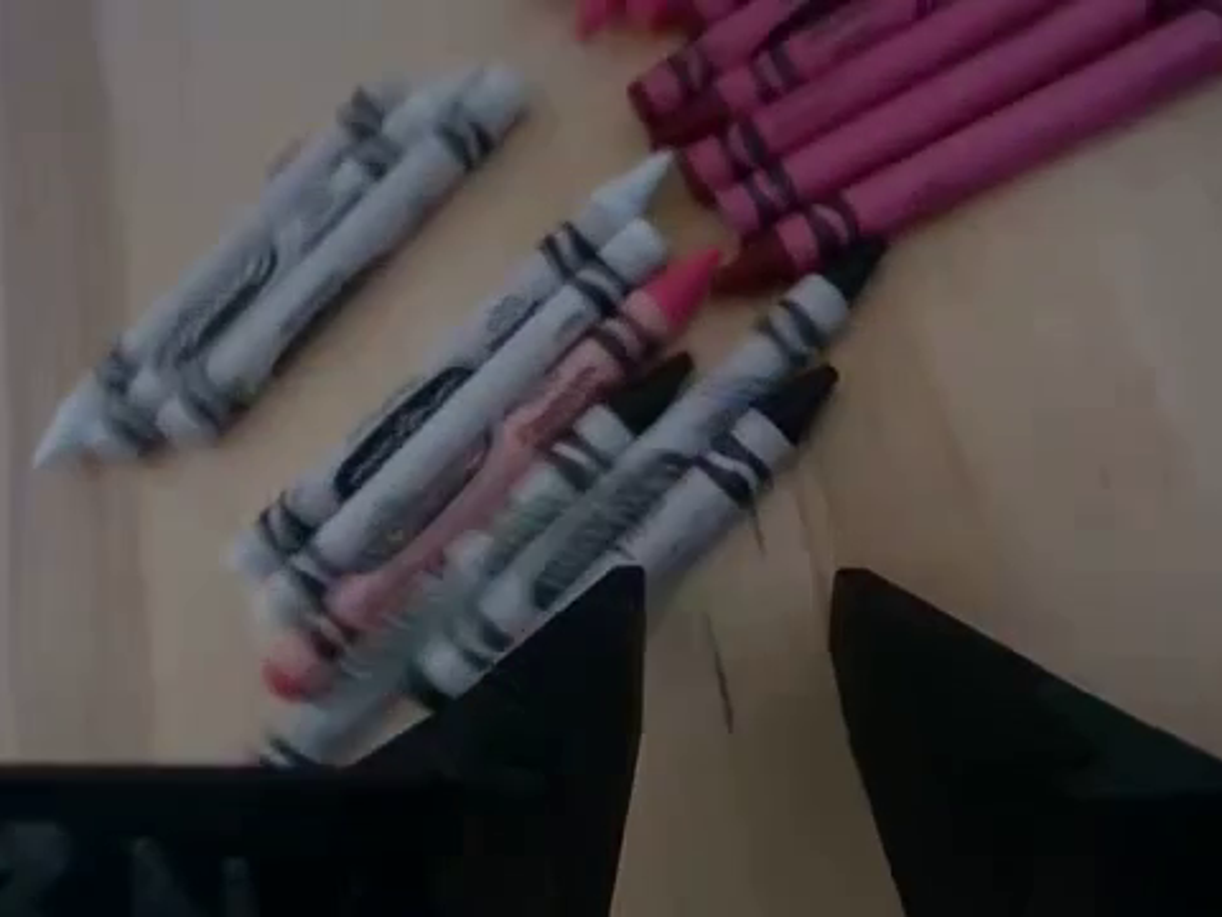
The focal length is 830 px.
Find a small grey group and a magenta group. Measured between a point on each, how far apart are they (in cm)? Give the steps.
Small grey group: pixel (281, 261), depth ≈ 13.7 cm
Magenta group: pixel (935, 103), depth ≈ 11.6 cm
Offset in the image plane ≈ 10.4 cm
Depth offset = 13.7 − 11.6 = 2.1 cm
Straight-line distance = √(offset in the image plane² + depth offset²) = √(10.4² + 2.1²) = 10.6 cm
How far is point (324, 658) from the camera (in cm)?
11.9
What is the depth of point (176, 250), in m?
0.149
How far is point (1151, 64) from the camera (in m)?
0.112
